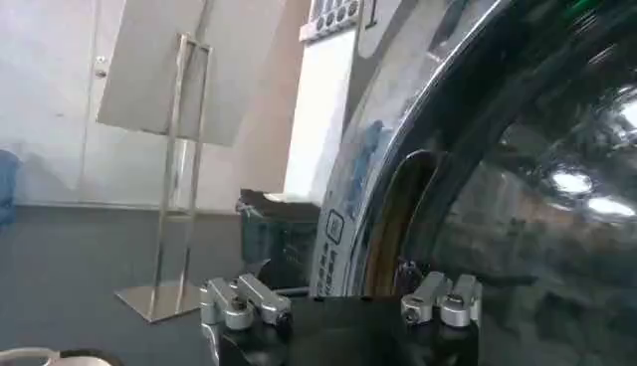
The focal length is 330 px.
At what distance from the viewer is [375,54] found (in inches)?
12.54

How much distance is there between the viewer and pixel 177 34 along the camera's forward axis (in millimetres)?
1143

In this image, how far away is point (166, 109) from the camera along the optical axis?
47.25 inches

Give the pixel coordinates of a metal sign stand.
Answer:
(174, 150)

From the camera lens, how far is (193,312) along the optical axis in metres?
1.267

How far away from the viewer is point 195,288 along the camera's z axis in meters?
1.435
